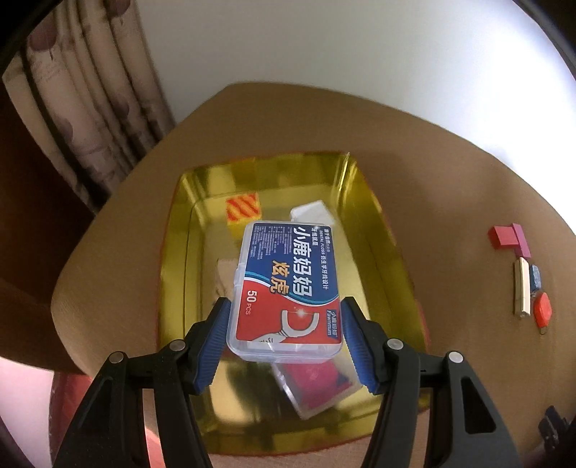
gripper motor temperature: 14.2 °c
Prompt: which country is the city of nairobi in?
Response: kenya

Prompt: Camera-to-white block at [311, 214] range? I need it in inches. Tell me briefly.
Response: Depth: 7.8 inches.

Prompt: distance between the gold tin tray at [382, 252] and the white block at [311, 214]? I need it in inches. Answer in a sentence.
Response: That's roughly 2.9 inches.

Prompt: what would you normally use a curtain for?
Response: it's used to cover a window and block light or give privacy.

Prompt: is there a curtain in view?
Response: yes, at the upper left

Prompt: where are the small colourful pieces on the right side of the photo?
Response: they're lying on the brown table, next to the yellowish container.

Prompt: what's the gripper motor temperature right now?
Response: the gripper motor is at 14.2 °c.

